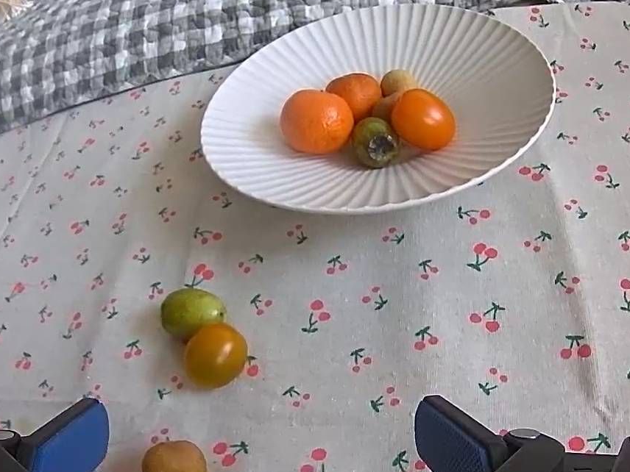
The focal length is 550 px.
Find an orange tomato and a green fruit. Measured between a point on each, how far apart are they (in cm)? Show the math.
Orange tomato: at (423, 121), depth: about 29.0 cm
Green fruit: at (186, 310), depth: about 27.7 cm
Gap across the image: about 16.5 cm
Depth gap = 29.0 - 27.7 = 1.3 cm
Distance = sqrt(gap across the image^2 + depth gap^2) = sqrt(16.5^2 + 1.3^2) = 16.6 cm
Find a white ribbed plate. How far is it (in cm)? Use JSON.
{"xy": [476, 61], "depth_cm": 32.3}
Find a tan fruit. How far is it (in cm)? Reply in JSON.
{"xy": [174, 466], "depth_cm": 22.2}
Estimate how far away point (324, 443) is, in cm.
22.9
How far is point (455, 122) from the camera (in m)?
0.313
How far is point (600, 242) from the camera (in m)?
0.240
